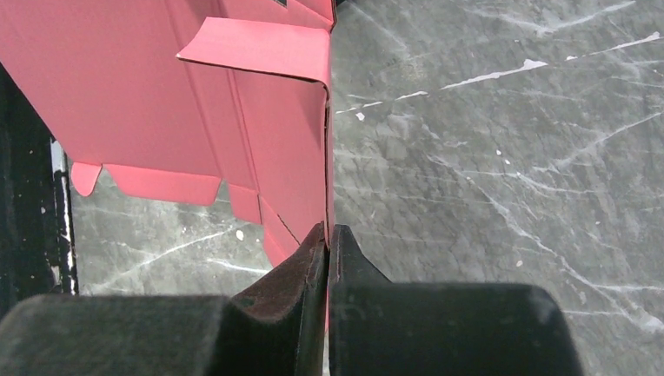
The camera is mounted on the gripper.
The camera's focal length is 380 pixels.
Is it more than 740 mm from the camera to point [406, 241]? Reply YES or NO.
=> NO.
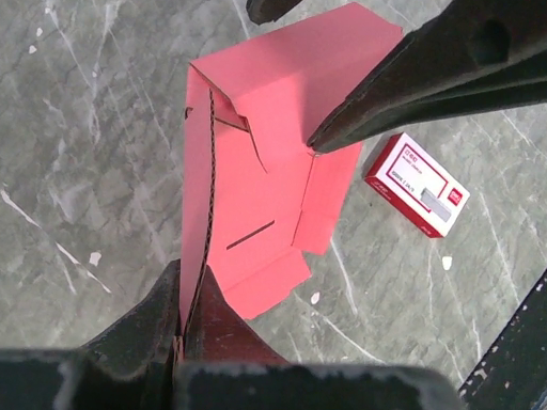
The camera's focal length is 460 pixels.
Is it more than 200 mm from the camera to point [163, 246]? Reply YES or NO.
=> YES.
